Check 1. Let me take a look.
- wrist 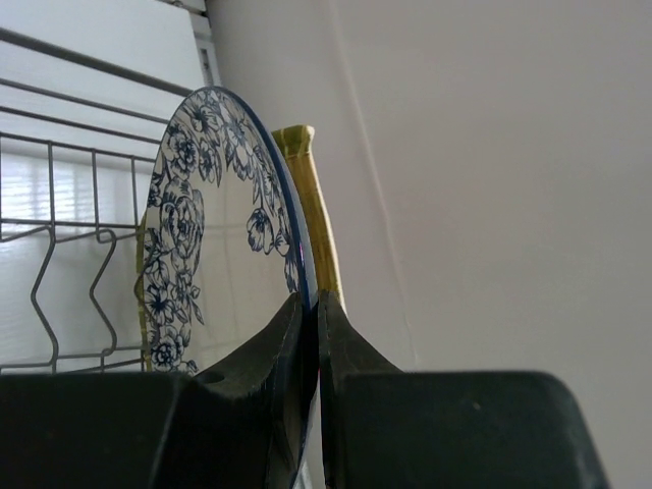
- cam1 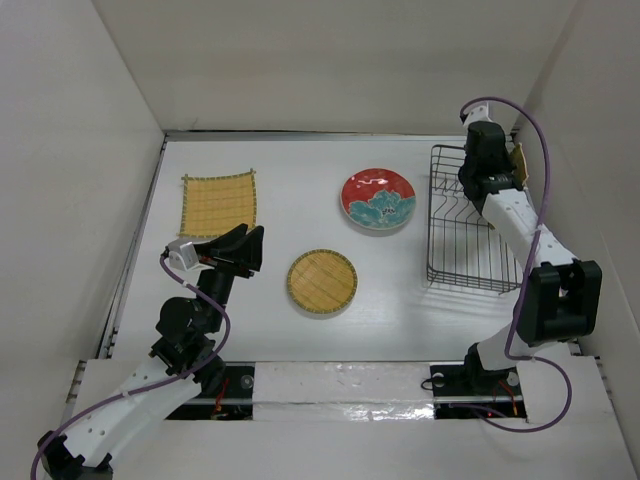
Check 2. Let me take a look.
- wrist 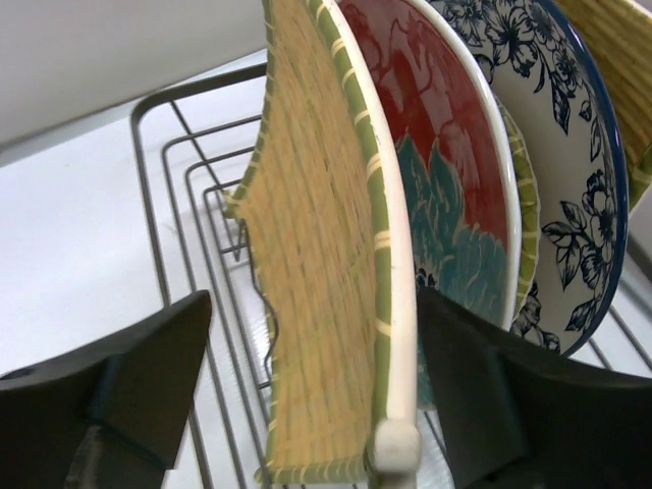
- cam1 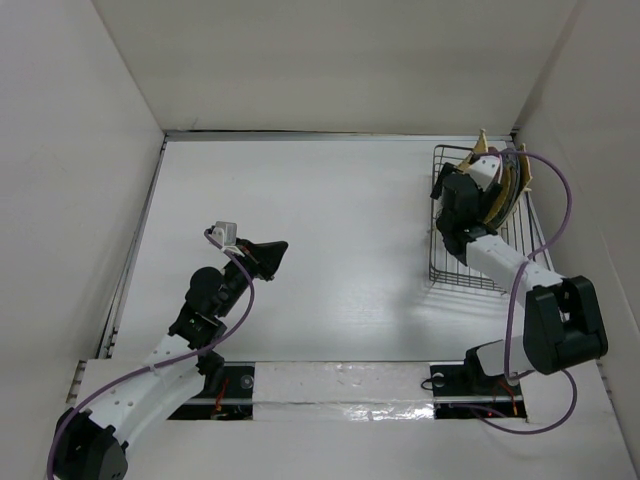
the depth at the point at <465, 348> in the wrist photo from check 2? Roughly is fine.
approximately 10 cm

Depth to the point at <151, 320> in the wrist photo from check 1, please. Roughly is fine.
approximately 28 cm

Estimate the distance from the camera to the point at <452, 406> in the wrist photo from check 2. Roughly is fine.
approximately 11 cm

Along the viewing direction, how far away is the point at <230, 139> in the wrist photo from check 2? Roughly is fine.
approximately 40 cm

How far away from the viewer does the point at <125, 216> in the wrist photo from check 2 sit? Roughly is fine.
approximately 36 cm

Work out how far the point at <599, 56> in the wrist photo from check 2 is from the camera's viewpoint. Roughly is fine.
approximately 15 cm

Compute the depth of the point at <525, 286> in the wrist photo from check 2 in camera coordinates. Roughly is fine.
approximately 18 cm

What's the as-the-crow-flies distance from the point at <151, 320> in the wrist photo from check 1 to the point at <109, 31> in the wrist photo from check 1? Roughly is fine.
approximately 29 cm

